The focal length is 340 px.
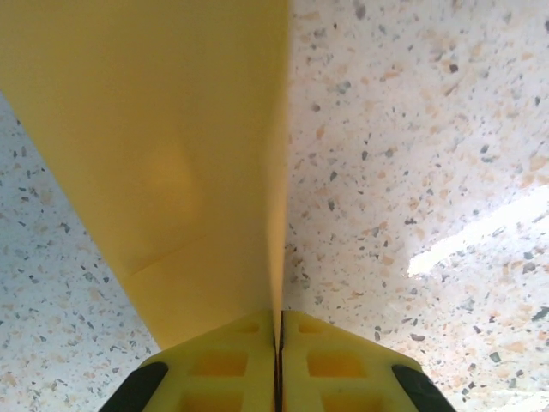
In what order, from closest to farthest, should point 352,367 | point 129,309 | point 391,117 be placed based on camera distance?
point 352,367
point 391,117
point 129,309

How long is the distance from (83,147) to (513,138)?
0.118 m

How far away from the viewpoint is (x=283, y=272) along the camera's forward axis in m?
0.101

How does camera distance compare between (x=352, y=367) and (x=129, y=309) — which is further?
(x=129, y=309)

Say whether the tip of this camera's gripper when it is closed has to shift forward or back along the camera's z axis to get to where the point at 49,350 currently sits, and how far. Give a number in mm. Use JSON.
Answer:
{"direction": "forward", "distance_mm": 27}

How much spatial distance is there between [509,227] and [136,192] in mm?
105

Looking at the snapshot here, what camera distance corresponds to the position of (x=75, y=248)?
109 mm

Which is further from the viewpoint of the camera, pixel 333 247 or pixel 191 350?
pixel 333 247

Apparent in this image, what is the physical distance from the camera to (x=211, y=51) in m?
0.086

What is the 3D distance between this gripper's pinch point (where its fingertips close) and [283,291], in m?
0.012

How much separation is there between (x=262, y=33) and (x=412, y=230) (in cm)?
6.6

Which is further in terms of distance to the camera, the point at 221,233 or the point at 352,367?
the point at 221,233

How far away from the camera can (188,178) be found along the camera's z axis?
0.095 m

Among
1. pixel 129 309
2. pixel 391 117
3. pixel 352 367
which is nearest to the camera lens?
pixel 352 367

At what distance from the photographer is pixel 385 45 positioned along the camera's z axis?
84 millimetres

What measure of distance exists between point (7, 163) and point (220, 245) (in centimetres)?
7.4

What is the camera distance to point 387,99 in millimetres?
87

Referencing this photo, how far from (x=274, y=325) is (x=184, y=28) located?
78mm

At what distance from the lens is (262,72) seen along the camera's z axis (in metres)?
0.087

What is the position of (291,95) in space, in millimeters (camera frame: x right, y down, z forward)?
(5, -30, 90)

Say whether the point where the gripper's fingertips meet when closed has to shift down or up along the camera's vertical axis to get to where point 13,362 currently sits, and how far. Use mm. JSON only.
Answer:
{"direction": "down", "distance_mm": 24}

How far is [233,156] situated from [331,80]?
3.3cm

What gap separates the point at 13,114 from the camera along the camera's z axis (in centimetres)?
10.2

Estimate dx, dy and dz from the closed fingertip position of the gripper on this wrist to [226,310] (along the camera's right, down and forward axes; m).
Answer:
(-0.016, -0.002, 0.010)

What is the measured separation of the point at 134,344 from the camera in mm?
114

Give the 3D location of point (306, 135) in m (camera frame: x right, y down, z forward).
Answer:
(0.009, -0.019, 0.092)

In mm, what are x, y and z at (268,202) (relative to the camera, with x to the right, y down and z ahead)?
(-2, -1, 94)
